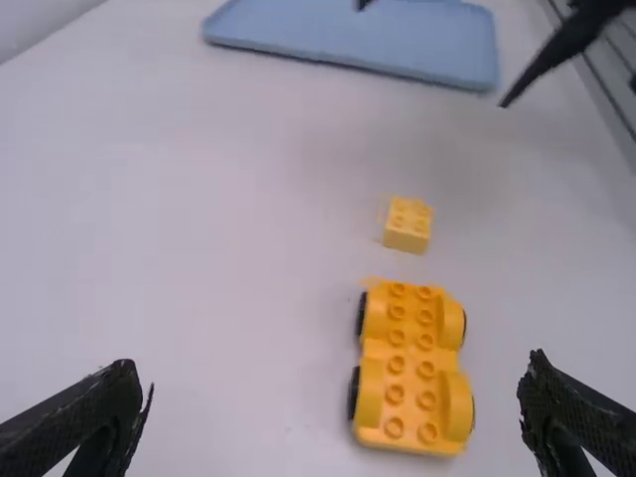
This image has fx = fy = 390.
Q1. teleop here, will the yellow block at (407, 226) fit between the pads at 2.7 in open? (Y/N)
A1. Y

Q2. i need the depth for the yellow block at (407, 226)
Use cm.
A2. 27.6 cm

